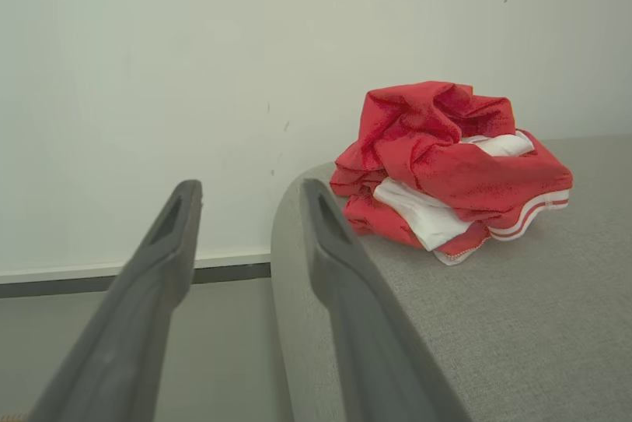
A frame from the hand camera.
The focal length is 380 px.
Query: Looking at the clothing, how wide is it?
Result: approximately 18.0 cm
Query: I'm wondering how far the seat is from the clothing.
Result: approximately 14.7 cm
